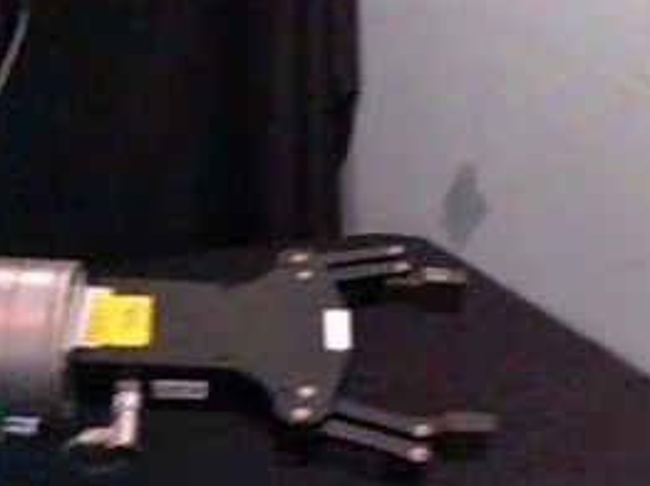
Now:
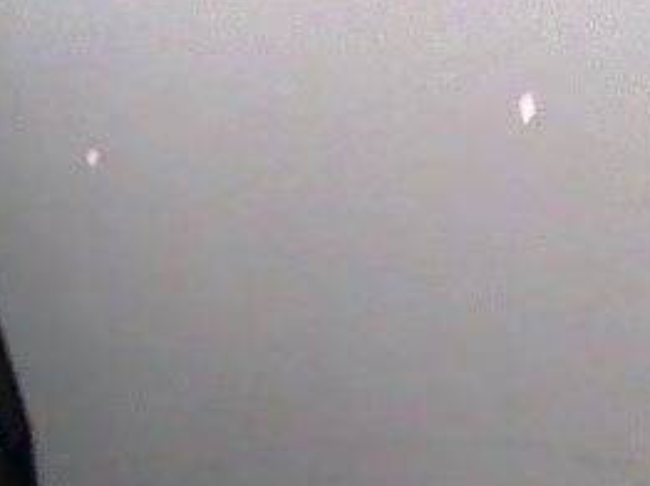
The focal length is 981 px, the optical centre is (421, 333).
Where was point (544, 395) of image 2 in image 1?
out of view
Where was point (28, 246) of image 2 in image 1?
out of view
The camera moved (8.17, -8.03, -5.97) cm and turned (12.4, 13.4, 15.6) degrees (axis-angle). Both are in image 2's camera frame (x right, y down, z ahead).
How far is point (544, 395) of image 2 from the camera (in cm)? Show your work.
Match in image 1: out of view, so can't triangulate
Depth ≈ 51.6 cm
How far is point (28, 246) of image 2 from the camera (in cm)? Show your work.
Match in image 1: out of view, so can't triangulate
Depth ≈ 87.7 cm
